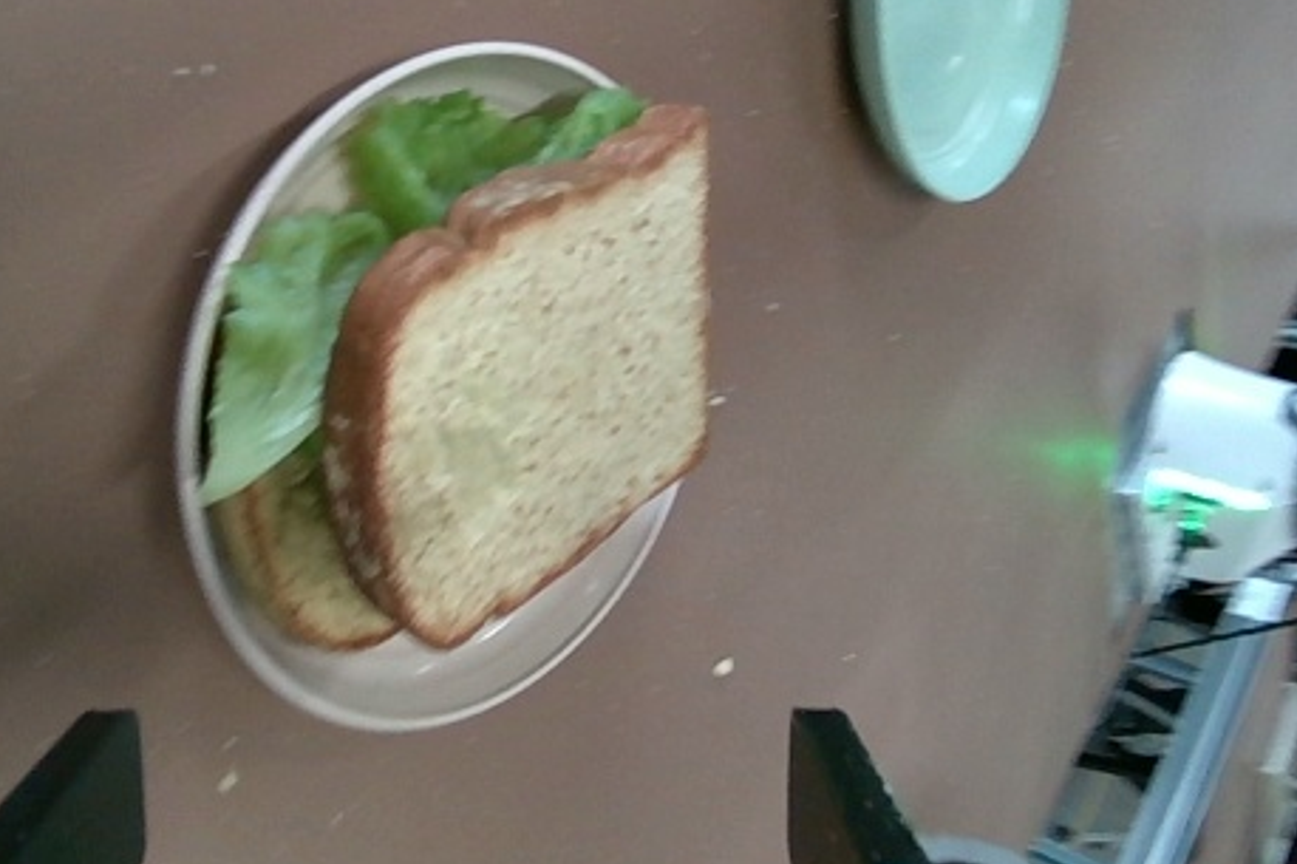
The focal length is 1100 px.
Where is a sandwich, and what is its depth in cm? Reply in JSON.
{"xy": [463, 355], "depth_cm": 25.0}
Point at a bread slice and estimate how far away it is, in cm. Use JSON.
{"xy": [519, 349], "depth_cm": 26.6}
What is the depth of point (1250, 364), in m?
1.16
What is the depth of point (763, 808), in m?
0.53
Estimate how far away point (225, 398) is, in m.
0.23
